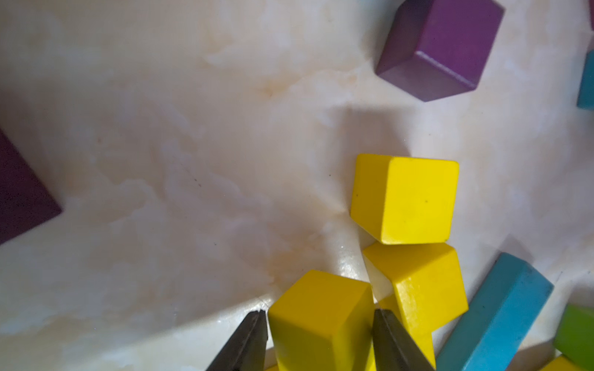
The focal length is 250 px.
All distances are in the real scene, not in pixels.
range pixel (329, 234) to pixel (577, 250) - 17 centimeters
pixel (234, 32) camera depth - 10 centimeters
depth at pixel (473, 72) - 8 centimeters
